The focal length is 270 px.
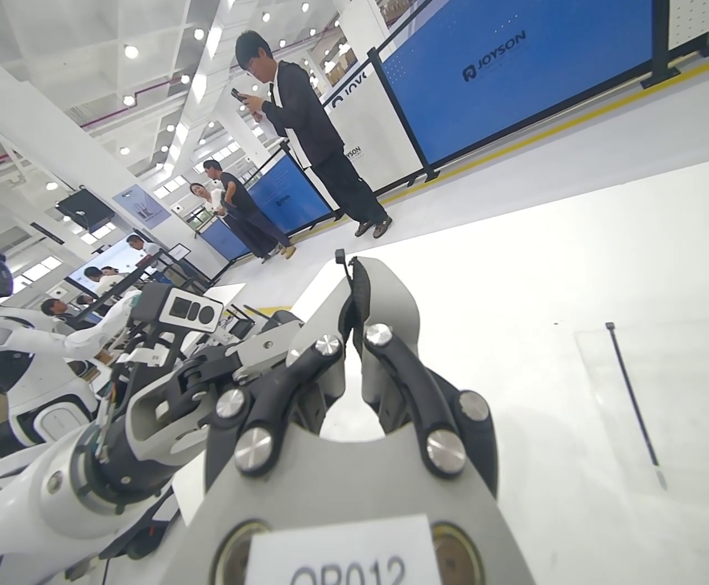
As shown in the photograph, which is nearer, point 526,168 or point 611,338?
point 611,338

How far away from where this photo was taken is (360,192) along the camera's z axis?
209.9 centimetres

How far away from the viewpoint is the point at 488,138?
2.014 meters

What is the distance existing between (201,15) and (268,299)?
442.6cm

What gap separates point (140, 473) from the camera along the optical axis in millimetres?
156

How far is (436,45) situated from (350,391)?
7.732 ft

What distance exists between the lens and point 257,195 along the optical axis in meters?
3.677

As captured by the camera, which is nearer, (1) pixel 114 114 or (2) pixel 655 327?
(2) pixel 655 327

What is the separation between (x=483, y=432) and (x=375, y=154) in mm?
2768

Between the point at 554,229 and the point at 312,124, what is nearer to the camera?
the point at 554,229

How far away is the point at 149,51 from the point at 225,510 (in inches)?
233.30

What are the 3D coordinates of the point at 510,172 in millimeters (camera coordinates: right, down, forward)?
(1009, -728, 1675)

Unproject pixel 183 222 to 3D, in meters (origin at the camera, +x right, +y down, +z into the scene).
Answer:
(-2.967, -0.994, 4.146)

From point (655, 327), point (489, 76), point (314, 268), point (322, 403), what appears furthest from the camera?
point (314, 268)

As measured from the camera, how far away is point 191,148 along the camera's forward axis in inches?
192.18

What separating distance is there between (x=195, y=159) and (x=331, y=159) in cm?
468.7

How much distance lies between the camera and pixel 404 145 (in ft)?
7.635

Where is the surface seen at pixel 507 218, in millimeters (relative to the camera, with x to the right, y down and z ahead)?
(243, -103, 412)

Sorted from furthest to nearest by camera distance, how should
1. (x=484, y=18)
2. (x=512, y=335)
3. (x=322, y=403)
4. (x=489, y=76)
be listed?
(x=489, y=76) → (x=484, y=18) → (x=512, y=335) → (x=322, y=403)

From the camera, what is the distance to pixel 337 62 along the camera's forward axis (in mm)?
4173

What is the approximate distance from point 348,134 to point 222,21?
3.171m

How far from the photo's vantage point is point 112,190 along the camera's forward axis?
380.1 cm

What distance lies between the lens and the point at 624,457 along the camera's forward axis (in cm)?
16.9
